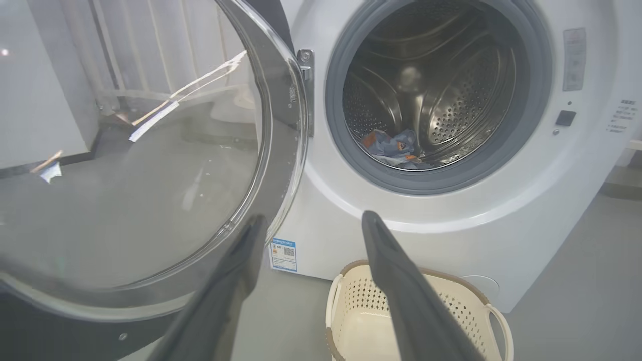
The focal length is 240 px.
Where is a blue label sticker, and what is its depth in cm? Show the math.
Pixel: (284, 247)
Edges: (271, 253), (296, 255)
Size in pixels = sqrt((296 - 271)**2 + (255 - 253)**2) = 25 px
Real size ~ 6.6 cm
Distance from the camera = focal length * real size / size in pixels = 240 * 6.6 / 25 = 63.4 cm
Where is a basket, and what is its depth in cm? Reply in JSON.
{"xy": [359, 331], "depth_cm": 55.6}
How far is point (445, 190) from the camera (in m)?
0.46
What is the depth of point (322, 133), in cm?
45.5
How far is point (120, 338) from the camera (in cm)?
23.8
